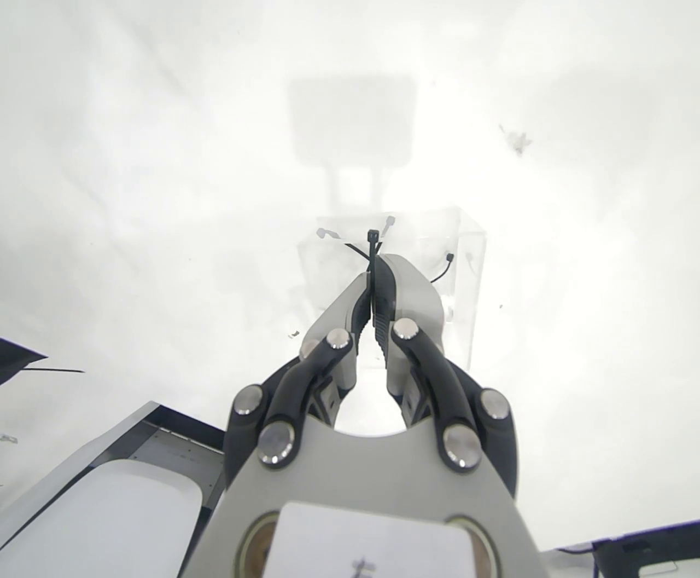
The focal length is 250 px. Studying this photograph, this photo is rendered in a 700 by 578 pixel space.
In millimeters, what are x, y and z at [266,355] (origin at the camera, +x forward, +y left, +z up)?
(226, 98, -79)

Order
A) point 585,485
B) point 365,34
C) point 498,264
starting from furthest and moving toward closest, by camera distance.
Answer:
point 585,485, point 498,264, point 365,34

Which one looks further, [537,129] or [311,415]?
[537,129]

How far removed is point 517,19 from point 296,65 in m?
0.103

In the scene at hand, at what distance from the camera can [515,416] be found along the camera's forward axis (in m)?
0.232

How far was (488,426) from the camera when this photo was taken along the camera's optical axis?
2.51 inches

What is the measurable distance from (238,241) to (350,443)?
156 millimetres

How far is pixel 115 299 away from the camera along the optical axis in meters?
0.210

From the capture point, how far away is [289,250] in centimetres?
17.1

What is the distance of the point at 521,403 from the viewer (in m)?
0.223

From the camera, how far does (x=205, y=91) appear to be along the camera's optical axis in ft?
0.430

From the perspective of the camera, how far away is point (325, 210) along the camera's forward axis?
155 mm

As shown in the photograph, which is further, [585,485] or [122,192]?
[585,485]

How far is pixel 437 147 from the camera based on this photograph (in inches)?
5.24

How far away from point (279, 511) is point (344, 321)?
5.5cm

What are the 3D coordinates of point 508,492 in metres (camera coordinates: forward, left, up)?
(0.051, -0.029, -0.046)

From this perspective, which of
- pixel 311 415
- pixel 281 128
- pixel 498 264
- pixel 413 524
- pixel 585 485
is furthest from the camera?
pixel 585 485

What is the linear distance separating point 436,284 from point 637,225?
0.390 feet

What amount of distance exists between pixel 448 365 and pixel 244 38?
0.173m

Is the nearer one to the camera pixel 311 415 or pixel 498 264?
pixel 311 415

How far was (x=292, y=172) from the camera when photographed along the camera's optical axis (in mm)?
146

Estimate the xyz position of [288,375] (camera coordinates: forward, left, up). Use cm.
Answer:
(7.4, 2.5, -3.2)

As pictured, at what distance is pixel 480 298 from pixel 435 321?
96 mm
